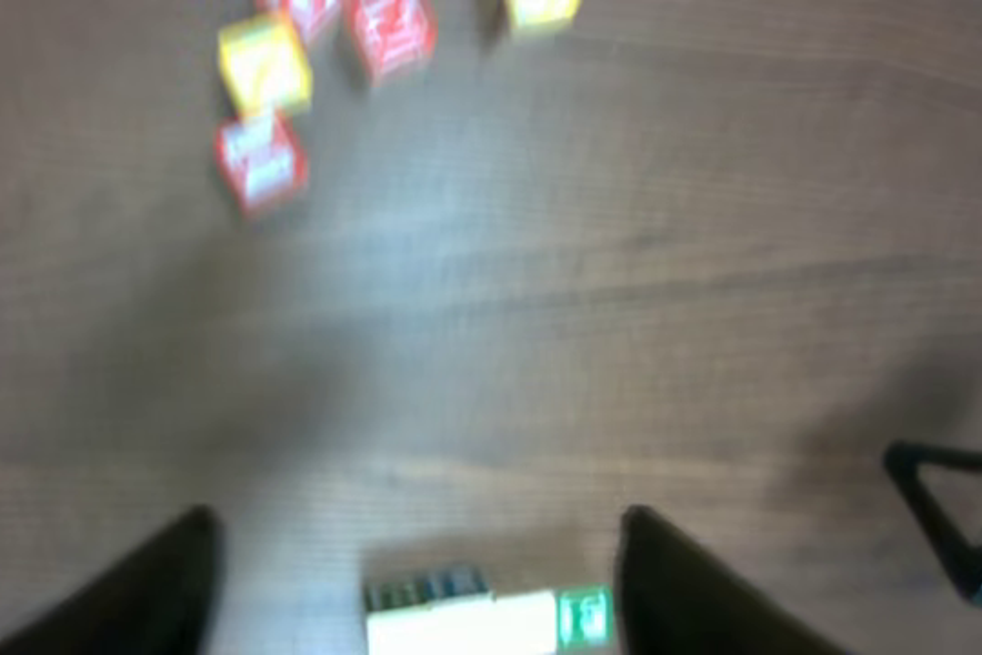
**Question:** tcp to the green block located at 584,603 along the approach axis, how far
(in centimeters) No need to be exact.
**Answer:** roughly 13 cm

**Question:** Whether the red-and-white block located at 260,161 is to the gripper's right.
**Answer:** no

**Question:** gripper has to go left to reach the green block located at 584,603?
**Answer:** no

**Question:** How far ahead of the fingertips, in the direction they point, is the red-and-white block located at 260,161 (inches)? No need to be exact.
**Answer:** roughly 7 in

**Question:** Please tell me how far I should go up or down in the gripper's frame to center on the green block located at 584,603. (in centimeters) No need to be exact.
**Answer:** down 18 cm

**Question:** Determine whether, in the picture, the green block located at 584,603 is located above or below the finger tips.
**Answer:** below

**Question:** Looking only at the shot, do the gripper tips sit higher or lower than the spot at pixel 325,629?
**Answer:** higher

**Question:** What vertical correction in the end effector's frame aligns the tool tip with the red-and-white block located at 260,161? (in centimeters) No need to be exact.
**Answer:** up 3 cm

